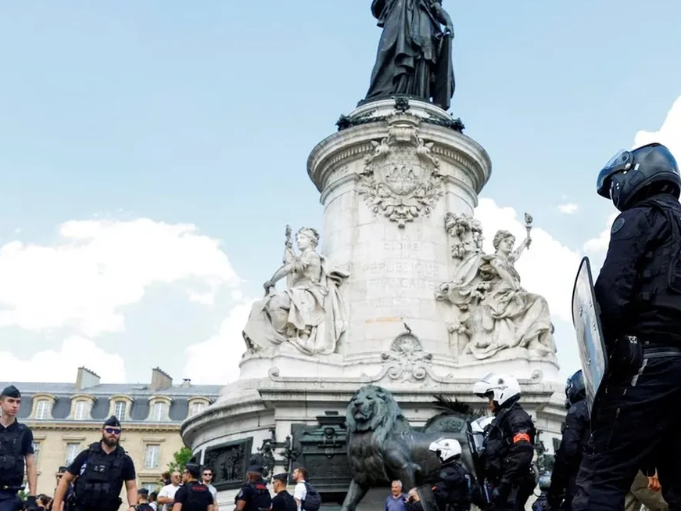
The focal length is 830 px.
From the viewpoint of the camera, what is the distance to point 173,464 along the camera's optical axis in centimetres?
5164

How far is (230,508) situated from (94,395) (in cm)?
4946

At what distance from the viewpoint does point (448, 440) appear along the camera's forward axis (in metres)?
9.89

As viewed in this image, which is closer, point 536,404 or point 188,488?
point 188,488

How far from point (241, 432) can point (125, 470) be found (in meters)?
6.54

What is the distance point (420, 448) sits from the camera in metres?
12.3

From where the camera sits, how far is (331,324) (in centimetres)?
1653

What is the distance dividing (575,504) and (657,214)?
173 centimetres

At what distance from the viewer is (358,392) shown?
13.1m

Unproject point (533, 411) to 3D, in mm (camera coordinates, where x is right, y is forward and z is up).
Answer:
(3475, 14729, -2805)

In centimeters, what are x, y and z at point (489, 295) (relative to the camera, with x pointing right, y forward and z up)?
(302, 1665, -81)

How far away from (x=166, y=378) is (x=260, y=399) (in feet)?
173

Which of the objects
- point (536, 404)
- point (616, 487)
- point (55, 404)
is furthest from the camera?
point (55, 404)

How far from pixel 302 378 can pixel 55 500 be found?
685 centimetres

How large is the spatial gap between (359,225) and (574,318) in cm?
1279

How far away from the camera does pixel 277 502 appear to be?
10.5 meters

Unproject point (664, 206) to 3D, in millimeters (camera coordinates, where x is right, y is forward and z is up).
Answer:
(1928, 4806, 294)

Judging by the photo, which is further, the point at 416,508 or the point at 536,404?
the point at 536,404

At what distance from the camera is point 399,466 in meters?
12.1

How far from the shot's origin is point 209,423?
637 inches

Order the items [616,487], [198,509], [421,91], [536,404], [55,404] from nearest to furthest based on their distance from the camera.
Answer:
[616,487] < [198,509] < [536,404] < [421,91] < [55,404]

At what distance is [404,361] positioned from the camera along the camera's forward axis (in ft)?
50.1

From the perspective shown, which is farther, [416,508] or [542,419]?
[542,419]
